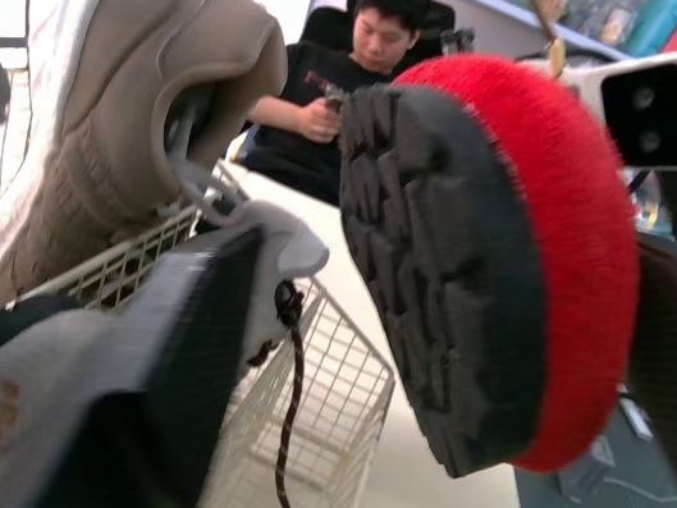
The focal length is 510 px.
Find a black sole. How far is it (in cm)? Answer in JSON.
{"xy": [443, 246], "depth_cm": 7.4}
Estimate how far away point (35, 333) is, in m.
0.149
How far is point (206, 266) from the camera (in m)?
0.074
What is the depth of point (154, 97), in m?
0.197
